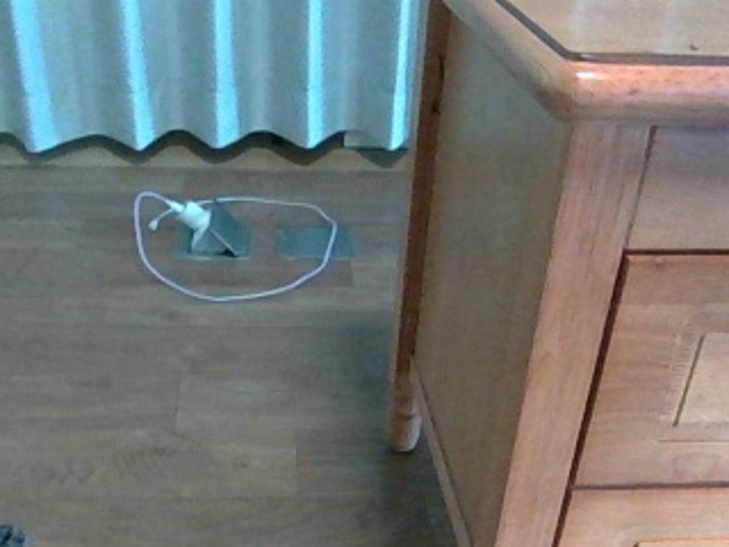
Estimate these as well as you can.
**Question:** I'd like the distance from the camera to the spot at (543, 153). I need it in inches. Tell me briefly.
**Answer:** Measured from the camera, the spot at (543, 153) is 17.9 in away.

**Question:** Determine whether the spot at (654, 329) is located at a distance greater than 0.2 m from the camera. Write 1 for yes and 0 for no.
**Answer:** 1

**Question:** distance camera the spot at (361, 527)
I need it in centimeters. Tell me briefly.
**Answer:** In this image, the depth of the spot at (361, 527) is roughly 86.5 cm.

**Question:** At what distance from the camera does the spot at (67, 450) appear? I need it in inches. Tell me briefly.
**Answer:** The range from the camera to the spot at (67, 450) is 37.1 in.

